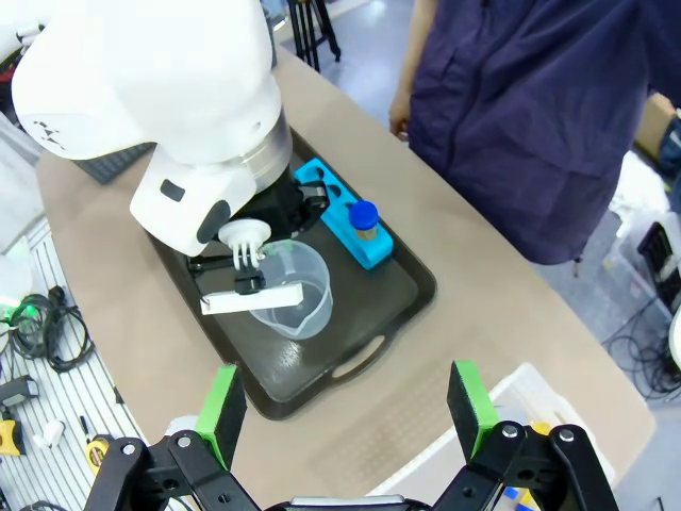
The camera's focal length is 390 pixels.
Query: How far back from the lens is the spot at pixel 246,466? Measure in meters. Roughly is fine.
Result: 0.46 meters
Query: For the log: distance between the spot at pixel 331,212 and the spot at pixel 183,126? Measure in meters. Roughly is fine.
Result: 0.33 meters
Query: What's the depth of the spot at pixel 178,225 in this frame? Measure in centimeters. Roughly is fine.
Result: 24 centimeters
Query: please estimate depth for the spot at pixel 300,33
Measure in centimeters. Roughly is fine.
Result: 140 centimeters
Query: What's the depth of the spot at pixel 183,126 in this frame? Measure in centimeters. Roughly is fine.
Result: 18 centimeters
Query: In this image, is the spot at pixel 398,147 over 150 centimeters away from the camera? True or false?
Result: false
